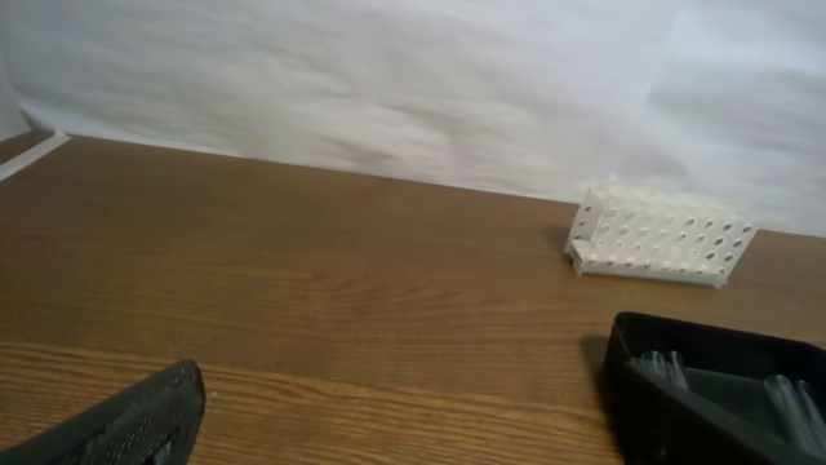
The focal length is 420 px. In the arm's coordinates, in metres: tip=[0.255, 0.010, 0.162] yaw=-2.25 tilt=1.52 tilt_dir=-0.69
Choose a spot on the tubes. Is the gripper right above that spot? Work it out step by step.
Tubes: at (784, 395)
Spot straight below the gripper: below the image
Error right in the image: about 0.328 m
Error up in the image: about 0.173 m
Image right, in the arm's axes = (cos(yaw), sin(yaw)) = (cos(-2.25), sin(-2.25)) = (-0.628, -0.778)
Image up, in the arm's axes = (-sin(yaw), cos(yaw)) = (0.778, -0.628)
Move = error right * image right + error up * image up = 0.328 * (-0.628, -0.778) + 0.173 * (0.778, -0.628) = (-0.071, -0.364) m
New position = tip + move = (0.255, 0.010) + (-0.071, -0.364) = (0.184, -0.354) m
Length of the move = sqrt((-0.071)^2 + (-0.364)^2) = 0.371 m
Lined up (within 0.02 m)? 0.371 >= 0.02, so no
